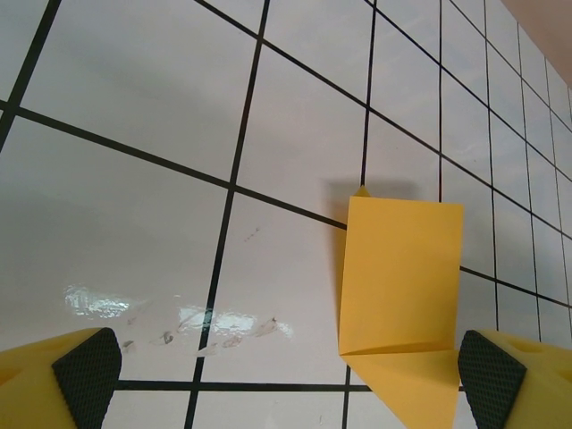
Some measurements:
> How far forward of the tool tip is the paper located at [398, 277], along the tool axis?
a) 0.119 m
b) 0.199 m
a
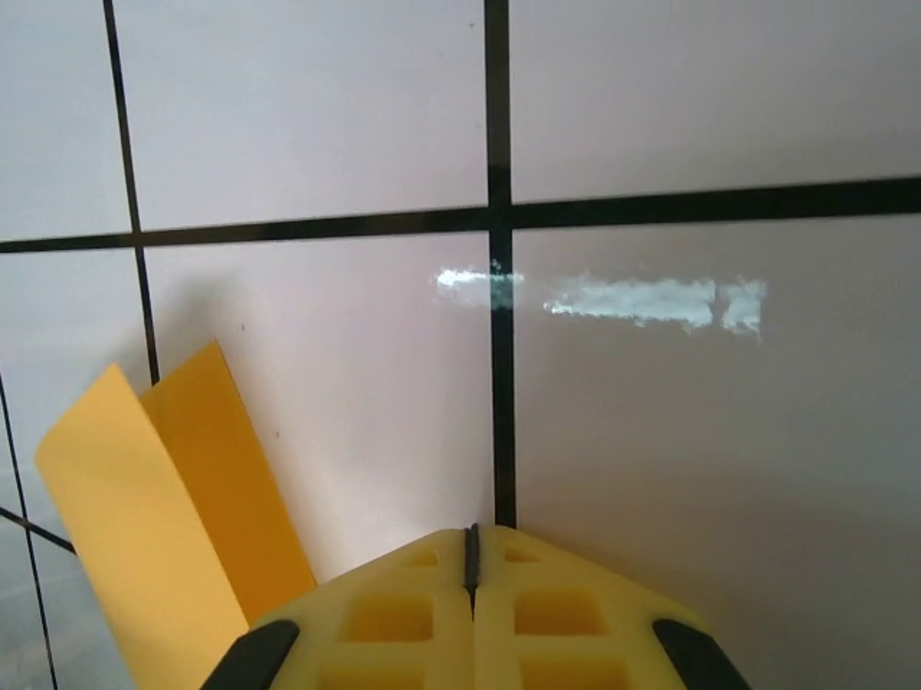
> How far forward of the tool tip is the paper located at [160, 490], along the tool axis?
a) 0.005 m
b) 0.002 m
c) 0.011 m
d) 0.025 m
d
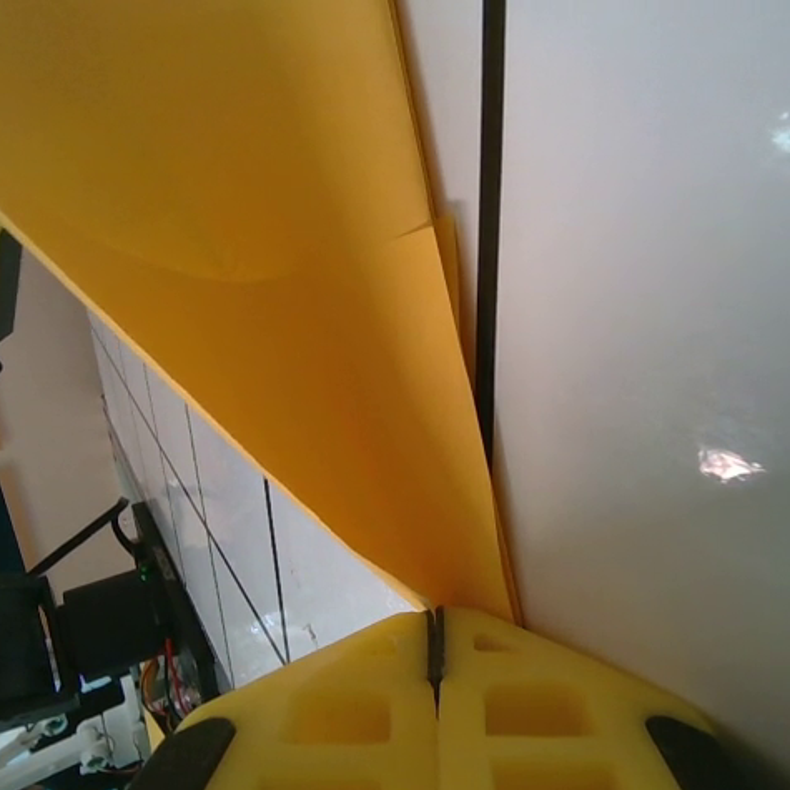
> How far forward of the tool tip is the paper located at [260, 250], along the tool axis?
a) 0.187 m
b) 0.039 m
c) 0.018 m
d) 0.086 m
c
